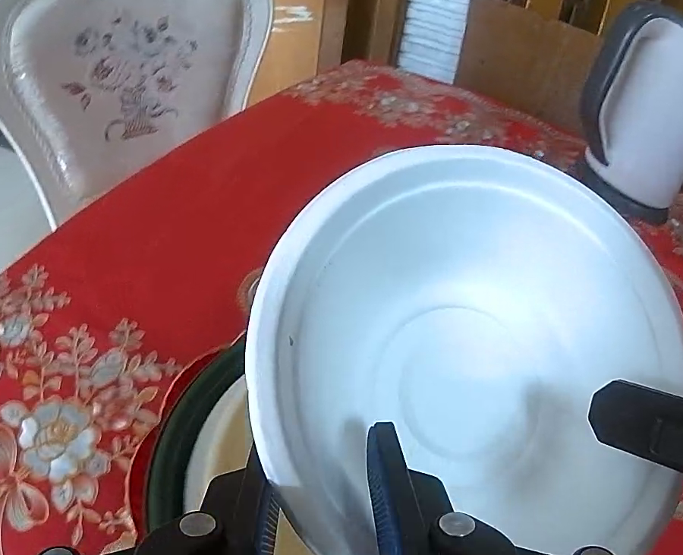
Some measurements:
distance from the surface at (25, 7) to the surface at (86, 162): 28.2 cm.
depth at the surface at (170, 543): 6.5 cm.
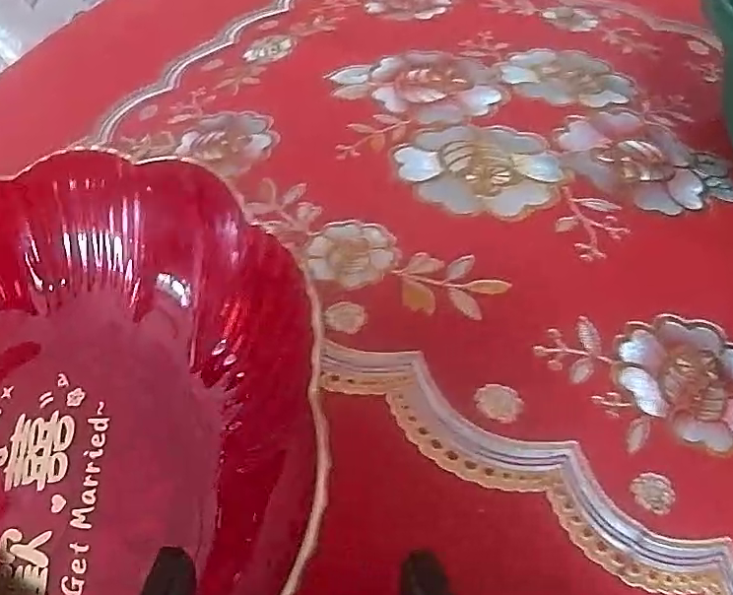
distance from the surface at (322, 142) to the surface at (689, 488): 17.6 cm.
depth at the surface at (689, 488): 13.4 cm.
